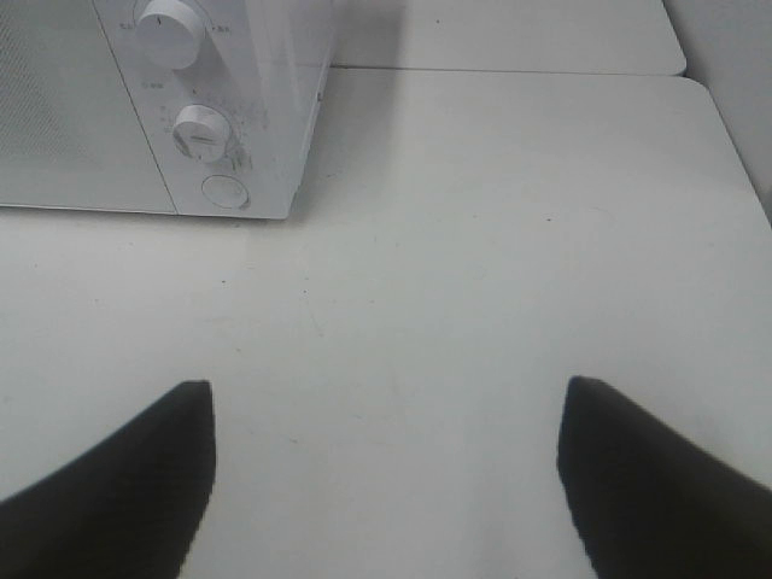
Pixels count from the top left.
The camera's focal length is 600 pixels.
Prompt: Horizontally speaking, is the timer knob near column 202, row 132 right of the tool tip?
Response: Nope

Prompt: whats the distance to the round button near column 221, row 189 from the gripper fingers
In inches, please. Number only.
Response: 15.1

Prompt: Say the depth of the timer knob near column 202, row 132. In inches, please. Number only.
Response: 16.0

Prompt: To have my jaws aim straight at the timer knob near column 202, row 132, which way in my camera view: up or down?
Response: up

